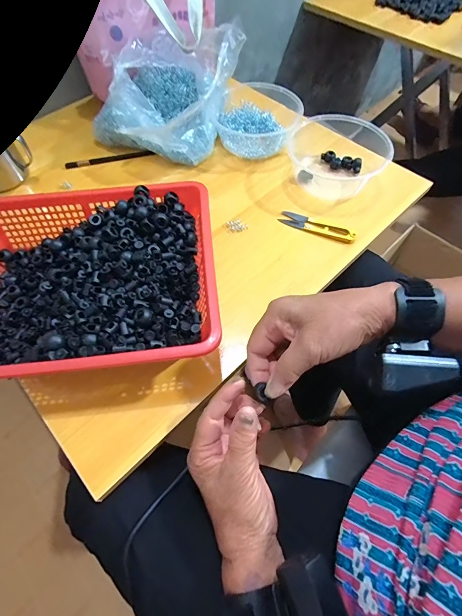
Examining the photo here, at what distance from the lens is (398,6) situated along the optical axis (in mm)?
781

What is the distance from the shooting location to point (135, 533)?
28.8cm

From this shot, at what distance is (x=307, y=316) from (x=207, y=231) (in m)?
0.15

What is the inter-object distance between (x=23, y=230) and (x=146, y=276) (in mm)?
197

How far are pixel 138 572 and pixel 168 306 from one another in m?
0.24

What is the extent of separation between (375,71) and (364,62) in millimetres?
280

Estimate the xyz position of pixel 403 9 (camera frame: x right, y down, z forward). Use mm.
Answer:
(415, -716, 769)

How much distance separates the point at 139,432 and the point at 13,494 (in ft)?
2.22

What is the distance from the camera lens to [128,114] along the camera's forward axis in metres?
0.47

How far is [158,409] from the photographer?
0.33 metres

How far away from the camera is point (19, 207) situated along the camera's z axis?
384 millimetres

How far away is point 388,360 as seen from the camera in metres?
0.25

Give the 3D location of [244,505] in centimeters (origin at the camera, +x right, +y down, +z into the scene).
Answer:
(1.0, 15.3, 24.8)

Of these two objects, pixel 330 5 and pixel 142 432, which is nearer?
pixel 142 432

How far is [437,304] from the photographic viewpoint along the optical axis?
0.24 m

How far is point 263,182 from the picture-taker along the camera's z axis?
0.50 m

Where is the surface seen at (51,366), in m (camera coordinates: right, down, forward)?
(-0.154, 0.050, 0.274)

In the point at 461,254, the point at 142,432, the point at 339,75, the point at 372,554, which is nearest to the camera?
the point at 372,554

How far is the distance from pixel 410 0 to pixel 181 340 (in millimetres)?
1032

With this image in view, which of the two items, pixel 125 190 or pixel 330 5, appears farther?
pixel 330 5

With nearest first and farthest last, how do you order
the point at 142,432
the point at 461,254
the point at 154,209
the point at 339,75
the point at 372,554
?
the point at 372,554 < the point at 142,432 < the point at 154,209 < the point at 461,254 < the point at 339,75

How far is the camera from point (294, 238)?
1.444 feet

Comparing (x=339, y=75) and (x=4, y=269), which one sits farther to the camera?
(x=339, y=75)
